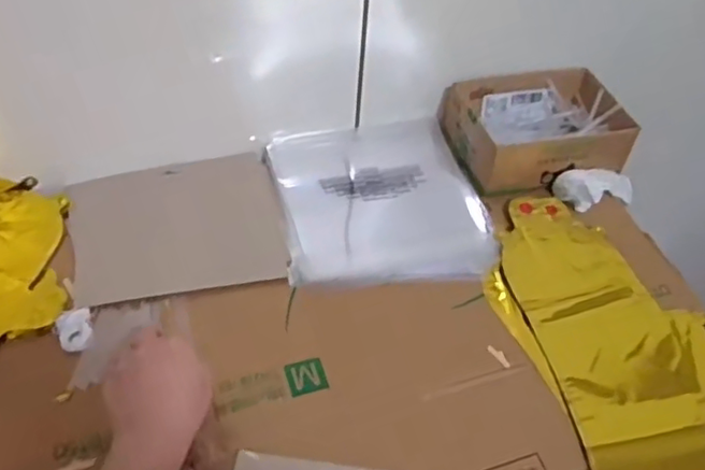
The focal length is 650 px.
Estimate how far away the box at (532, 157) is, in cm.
76.1
